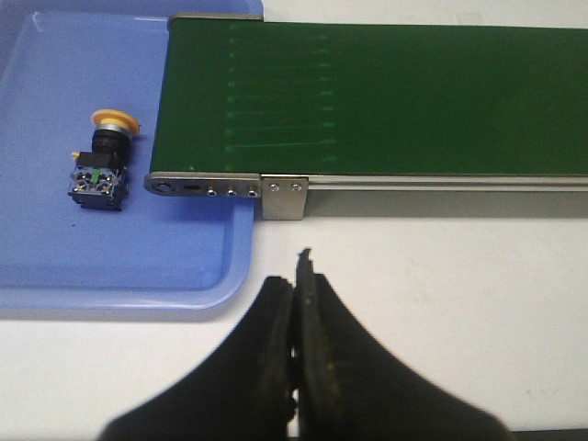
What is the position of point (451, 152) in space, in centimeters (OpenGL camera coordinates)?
(11.3, 3.4, -32.7)

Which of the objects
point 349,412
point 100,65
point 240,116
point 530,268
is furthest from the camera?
point 100,65

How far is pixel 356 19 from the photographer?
0.479 m

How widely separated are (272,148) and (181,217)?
0.324 ft

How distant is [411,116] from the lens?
1.116 feet

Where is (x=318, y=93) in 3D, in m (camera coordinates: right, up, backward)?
(0.018, 0.082, -0.346)

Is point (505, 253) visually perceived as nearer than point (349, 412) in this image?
No

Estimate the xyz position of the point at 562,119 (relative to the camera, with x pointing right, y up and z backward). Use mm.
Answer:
(204, 61, -346)

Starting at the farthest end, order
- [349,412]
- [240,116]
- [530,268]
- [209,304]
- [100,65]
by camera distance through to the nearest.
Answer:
[100,65] → [530,268] → [240,116] → [209,304] → [349,412]

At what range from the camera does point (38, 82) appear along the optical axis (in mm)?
412

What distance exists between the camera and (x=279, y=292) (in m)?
0.106

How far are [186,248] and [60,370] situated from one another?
0.116 meters

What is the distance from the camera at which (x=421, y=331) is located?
1.103 feet

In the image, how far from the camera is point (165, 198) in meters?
0.367

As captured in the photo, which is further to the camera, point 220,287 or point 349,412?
point 220,287

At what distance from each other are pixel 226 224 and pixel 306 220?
0.213 feet

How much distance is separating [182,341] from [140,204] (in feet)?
0.378

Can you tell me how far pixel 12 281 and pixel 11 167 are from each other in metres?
0.098

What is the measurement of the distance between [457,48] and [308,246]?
204 millimetres

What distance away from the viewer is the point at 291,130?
32.9 centimetres

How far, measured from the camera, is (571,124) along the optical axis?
0.344 meters

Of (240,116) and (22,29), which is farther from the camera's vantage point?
(22,29)

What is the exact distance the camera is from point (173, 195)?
323 millimetres
